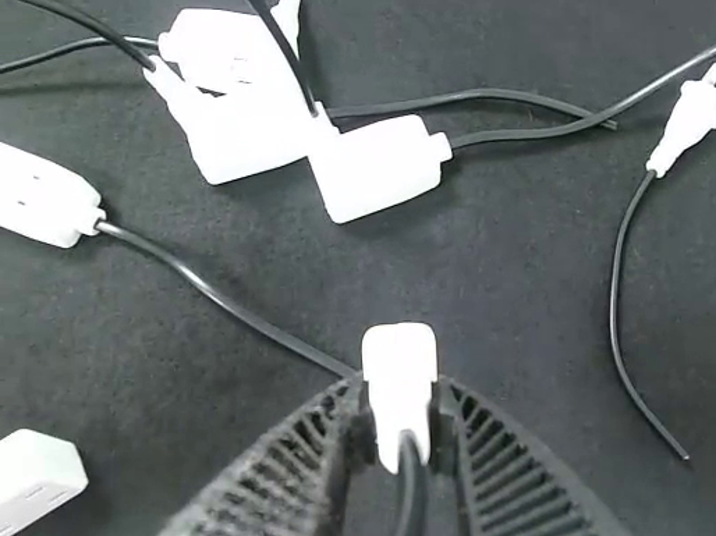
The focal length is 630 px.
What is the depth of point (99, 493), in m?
0.235
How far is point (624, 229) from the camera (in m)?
0.257
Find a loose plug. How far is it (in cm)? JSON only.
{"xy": [693, 113], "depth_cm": 26.0}
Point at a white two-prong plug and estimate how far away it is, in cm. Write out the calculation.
Pixel: (400, 368)
Opposite edges: (369, 400), (431, 396)
Apparent span = sqrt((431 - 369)^2 + (400 - 396)^2) = 62 px
Real span ≈ 1.2 cm
Distance from the camera = focal length * real span / apparent span = 630 * 1.2 / 62 = 12.2 cm
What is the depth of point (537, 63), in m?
0.286
